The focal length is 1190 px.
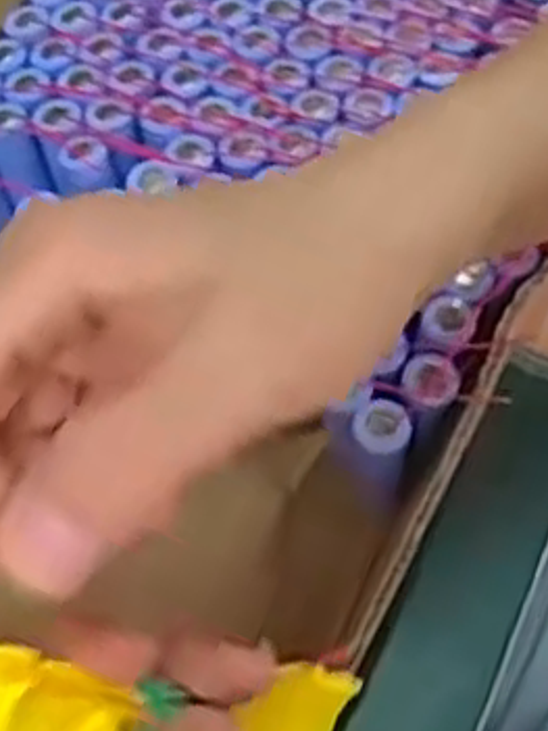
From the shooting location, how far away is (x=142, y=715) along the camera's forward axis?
0.260m

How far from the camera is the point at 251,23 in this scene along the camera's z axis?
0.450 meters

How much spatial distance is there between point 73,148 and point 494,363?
167 millimetres

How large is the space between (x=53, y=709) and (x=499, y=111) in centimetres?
16.9

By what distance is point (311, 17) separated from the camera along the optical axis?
0.454m

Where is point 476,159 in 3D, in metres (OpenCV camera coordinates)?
(0.047, -0.048, 0.279)

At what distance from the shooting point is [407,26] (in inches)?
17.83

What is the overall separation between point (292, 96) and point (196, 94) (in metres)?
0.036

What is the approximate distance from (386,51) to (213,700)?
0.885ft

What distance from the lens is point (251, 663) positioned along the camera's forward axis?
0.272 meters

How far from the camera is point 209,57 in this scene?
1.454 feet

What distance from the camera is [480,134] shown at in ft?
0.927

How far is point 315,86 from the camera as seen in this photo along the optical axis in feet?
1.447

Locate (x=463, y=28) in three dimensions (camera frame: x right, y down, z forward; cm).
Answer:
(7.2, -12.9, 45.3)

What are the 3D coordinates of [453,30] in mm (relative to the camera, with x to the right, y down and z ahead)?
(68, -128, 452)

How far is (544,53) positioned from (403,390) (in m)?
0.130

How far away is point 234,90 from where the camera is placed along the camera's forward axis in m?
0.438

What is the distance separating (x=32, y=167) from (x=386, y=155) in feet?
0.617
